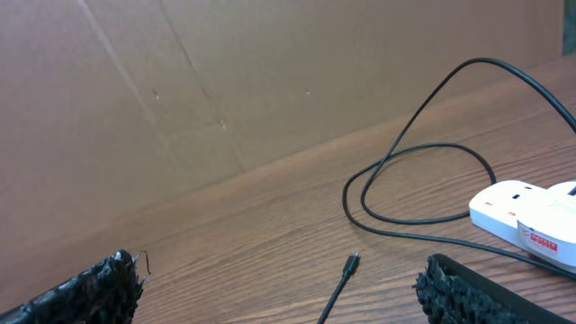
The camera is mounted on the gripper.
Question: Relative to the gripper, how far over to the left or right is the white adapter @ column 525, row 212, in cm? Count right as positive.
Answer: 20.5

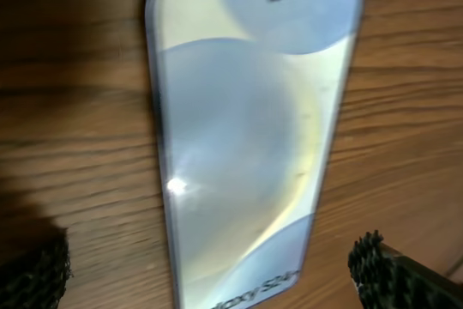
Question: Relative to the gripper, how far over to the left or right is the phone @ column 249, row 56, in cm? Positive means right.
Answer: 1.6

